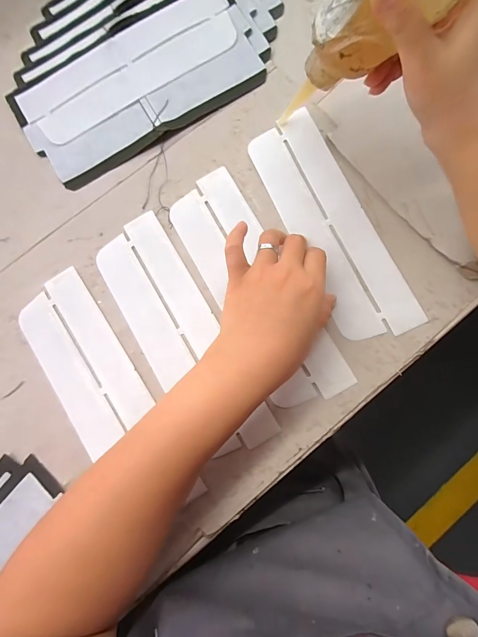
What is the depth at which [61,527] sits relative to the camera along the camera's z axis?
0.609 feet

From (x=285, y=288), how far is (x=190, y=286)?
106 mm

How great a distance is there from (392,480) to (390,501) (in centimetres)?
6.8

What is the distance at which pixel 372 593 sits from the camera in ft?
0.582

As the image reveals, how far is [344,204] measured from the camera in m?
0.297

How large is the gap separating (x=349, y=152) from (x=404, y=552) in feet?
1.041

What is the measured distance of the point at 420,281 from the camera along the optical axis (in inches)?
11.06

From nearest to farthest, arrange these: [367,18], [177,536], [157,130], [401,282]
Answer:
[367,18] → [177,536] → [401,282] → [157,130]

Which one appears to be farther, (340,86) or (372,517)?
(340,86)

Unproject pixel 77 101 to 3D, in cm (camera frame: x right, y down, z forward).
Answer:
(-15.9, -21.3, 32.0)

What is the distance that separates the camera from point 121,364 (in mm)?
284

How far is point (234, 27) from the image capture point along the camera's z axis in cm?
32.0

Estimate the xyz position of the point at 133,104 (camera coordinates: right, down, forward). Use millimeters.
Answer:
(-102, -208, 316)

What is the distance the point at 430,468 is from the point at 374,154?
100.9 cm

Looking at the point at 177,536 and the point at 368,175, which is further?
the point at 368,175

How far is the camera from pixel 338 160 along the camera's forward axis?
301 mm

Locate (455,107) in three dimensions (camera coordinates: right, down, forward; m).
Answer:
(0.140, -0.137, 0.210)

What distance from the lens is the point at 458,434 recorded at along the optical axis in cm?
92.6

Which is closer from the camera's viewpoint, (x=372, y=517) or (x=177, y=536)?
(x=372, y=517)

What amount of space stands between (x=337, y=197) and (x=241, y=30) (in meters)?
0.196

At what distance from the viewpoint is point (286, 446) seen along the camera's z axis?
264 millimetres

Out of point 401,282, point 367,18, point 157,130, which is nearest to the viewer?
point 367,18
